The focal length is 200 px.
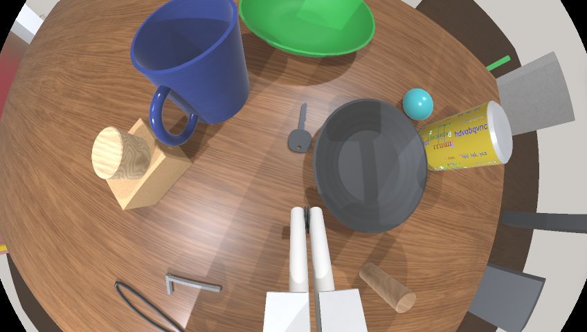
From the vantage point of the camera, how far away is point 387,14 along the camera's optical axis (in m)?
0.25

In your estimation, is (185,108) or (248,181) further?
(248,181)

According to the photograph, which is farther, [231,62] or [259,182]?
[259,182]

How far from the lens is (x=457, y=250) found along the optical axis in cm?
22.9

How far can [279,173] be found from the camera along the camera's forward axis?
205mm

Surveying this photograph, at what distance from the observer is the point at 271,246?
0.647 ft

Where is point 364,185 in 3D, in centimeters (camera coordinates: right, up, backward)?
(8.0, -2.2, -21.1)

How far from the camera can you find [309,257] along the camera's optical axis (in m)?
0.20

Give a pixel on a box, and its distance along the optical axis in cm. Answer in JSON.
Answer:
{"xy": [156, 174], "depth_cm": 14.0}

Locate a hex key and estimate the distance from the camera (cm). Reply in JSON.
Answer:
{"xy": [188, 283], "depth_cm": 17.5}

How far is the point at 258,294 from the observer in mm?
190

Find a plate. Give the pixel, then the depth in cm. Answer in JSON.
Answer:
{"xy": [369, 166], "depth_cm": 21.4}

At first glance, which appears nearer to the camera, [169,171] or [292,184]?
[169,171]

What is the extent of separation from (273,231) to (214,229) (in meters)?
0.06

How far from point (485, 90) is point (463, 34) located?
238.1cm

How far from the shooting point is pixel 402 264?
21.4 centimetres

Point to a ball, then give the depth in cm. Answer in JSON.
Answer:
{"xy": [417, 104], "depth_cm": 19.6}

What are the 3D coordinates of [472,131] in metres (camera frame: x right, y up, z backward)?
(0.176, 0.034, -0.134)

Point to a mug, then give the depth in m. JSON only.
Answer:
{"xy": [201, 78], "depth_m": 0.112}

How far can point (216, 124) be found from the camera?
0.20 m

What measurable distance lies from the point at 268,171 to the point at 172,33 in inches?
6.75

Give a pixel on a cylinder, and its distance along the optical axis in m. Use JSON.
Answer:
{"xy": [387, 288], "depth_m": 0.147}

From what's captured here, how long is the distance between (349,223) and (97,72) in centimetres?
44.4
